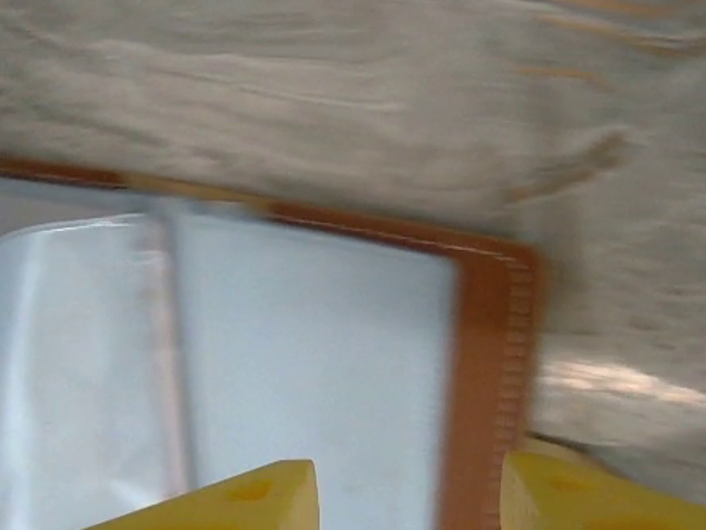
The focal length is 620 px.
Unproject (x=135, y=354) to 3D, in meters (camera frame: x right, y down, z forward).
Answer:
(-0.056, 0.023, 0.167)

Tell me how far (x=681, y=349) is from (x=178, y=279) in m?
0.112

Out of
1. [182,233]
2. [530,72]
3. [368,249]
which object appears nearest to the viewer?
[530,72]

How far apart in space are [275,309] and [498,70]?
0.237ft

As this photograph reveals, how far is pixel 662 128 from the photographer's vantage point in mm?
96

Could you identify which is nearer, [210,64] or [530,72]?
[530,72]

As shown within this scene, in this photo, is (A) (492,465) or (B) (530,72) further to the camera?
(A) (492,465)

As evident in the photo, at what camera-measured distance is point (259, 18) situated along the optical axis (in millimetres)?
123

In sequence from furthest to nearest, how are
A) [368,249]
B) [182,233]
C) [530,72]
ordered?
[182,233]
[368,249]
[530,72]

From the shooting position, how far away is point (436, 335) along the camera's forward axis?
0.414 ft

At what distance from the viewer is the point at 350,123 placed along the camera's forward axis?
121 millimetres

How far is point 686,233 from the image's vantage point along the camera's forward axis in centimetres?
9.9

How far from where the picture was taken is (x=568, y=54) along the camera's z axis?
3.89 inches

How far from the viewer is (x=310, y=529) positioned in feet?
0.296

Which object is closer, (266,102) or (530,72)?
(530,72)

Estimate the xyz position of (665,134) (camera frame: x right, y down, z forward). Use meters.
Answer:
(0.050, -0.021, 0.096)

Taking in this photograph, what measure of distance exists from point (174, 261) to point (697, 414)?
0.386 feet

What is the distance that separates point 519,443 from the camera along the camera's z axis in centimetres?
12.5

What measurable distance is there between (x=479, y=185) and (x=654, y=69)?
35 millimetres

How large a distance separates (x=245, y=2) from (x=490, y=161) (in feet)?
0.191

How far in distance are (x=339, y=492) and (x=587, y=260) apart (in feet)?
0.280

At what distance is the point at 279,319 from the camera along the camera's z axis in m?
0.145

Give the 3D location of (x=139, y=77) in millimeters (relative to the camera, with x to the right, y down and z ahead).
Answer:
(-47, -42, 141)
